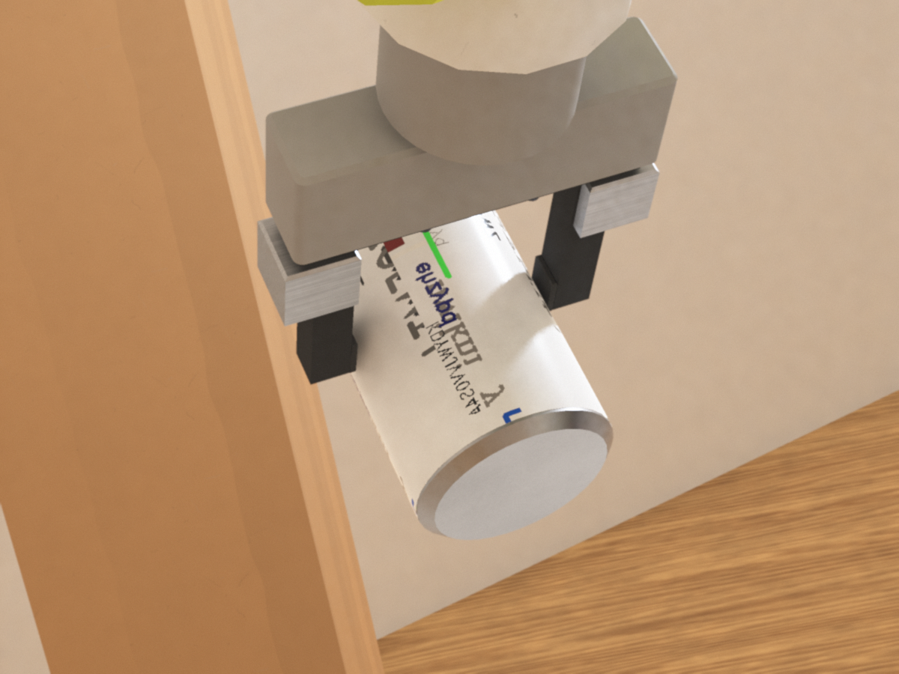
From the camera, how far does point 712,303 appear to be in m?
3.346

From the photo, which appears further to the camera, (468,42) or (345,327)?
(345,327)

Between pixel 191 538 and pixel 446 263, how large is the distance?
32.58 inches

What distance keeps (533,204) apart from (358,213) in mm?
2579

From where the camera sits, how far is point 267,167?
548 mm

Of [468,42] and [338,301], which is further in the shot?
[338,301]

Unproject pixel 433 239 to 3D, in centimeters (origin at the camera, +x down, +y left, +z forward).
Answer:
(-3.0, 0.5, 61.7)

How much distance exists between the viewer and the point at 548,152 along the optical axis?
1.822ft

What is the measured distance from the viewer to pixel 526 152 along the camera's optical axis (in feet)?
1.725

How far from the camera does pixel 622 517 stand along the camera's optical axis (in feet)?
10.878

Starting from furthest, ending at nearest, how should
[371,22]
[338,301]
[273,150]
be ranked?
1. [371,22]
2. [338,301]
3. [273,150]

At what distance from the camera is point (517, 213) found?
10.160 feet

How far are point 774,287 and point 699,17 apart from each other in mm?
498

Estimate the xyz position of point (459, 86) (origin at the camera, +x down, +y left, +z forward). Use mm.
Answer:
(-63, -3, 501)

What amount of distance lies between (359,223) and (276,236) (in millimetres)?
31

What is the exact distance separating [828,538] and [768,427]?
387 millimetres

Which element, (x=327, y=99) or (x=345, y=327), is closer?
(x=327, y=99)

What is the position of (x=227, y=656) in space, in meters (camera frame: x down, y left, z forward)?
(0.231, 0.161, 1.432)

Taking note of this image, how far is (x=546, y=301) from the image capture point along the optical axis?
0.638 metres

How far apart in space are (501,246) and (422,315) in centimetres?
4.1

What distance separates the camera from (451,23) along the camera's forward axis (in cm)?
47.1

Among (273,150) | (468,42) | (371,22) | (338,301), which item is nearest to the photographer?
(468,42)

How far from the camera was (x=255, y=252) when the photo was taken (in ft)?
4.546
